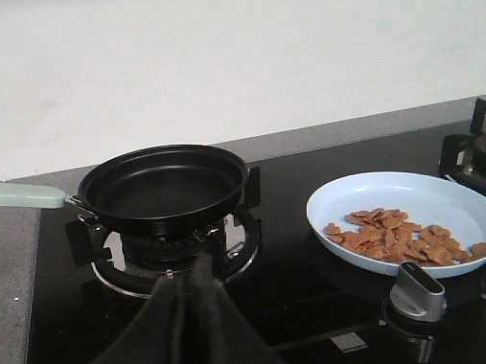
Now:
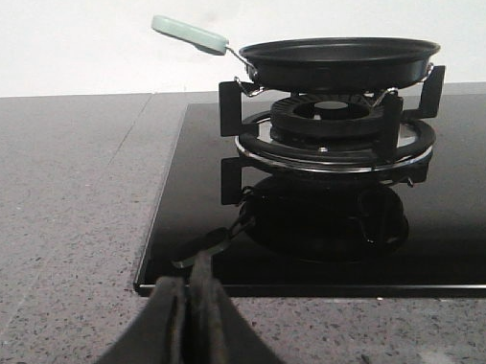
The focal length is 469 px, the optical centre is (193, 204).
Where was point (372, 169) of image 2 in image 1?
hidden
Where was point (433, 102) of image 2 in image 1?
[255, 196]
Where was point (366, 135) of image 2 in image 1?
[203, 253]
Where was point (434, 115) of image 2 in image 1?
[258, 203]
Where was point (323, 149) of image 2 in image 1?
[169, 272]
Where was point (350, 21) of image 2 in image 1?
[181, 94]
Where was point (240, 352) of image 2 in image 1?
on the gripper
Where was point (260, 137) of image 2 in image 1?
[113, 260]
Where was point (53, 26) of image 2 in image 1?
out of view
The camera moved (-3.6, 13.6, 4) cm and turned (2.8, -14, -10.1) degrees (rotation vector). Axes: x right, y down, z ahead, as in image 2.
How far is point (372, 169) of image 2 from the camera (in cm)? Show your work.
Same point in image 1: hidden, so can't triangulate
Estimated depth ≈ 37.1 cm
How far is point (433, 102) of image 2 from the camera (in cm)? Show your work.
Same point in image 1: (255, 196)
Lens distortion: small
Corrected for the turn = (255, 196) rotated by (-2.8, 14, 10.1) degrees = (376, 241)
Shift in y = 241 − 102 = 139 px
Pixels from centre = 241 − 204 = 37 px
Depth = (focal length × move down − pixels from centre × move ahead) ÷ shift = (469 × 13.6 − 37 × 4) ÷ 139 = (6378.4 − 148) ÷ 139 = 6230.4 ÷ 139 = 44.8 cm
